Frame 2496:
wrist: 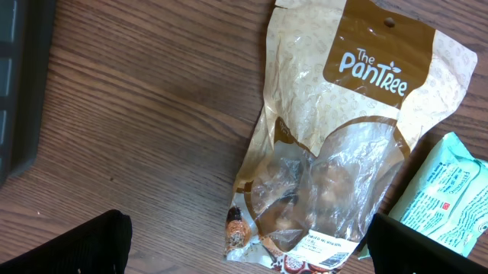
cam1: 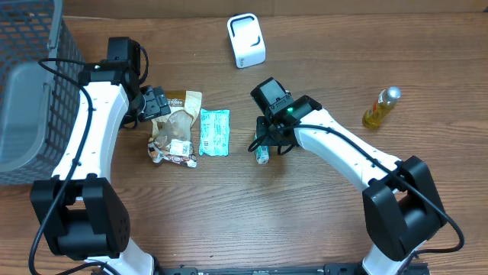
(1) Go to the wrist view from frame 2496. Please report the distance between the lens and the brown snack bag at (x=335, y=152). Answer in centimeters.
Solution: 17.3
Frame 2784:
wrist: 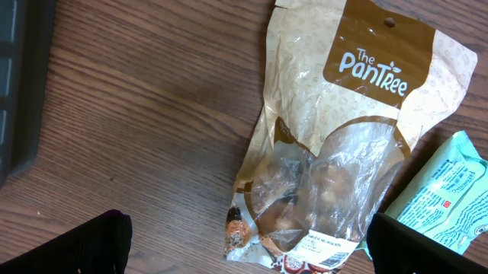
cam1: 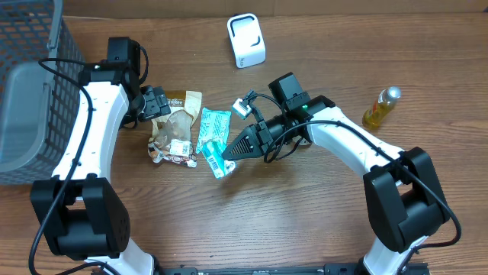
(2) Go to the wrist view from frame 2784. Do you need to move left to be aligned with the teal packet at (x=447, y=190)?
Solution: no
